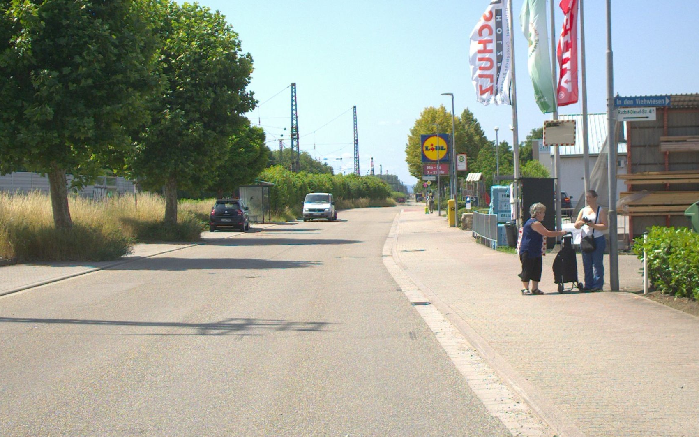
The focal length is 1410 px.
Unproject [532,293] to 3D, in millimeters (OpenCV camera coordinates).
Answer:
(2950, 1196, 22758)

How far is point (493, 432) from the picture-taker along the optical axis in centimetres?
940

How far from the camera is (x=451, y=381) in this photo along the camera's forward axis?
12182 mm

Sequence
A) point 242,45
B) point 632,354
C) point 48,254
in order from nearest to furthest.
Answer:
point 632,354
point 48,254
point 242,45

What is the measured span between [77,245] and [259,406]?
27.1 metres

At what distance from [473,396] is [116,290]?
14.5 m

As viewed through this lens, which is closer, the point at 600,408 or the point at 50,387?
the point at 600,408

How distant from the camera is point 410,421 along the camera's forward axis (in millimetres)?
9913

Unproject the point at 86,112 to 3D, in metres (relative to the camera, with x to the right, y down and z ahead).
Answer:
(-6.73, -2.69, 35.99)

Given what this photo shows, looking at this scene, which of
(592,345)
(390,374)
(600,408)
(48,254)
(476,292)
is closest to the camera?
(600,408)

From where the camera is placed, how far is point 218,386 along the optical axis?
1170 cm

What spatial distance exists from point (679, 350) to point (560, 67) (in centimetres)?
2456

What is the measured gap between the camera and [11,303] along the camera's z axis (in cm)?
2124

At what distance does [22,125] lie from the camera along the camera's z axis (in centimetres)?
3515

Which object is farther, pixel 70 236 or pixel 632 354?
pixel 70 236

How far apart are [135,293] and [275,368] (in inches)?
439

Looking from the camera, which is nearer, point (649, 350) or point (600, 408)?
point (600, 408)

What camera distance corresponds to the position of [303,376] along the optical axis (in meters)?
12.5

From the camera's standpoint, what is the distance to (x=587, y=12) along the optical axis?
39649mm

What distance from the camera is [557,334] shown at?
15.8 metres

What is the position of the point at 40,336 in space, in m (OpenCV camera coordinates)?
(-3.57, 1.36, 16.21)

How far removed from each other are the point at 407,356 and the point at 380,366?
0.91 m

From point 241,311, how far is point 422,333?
4208 millimetres
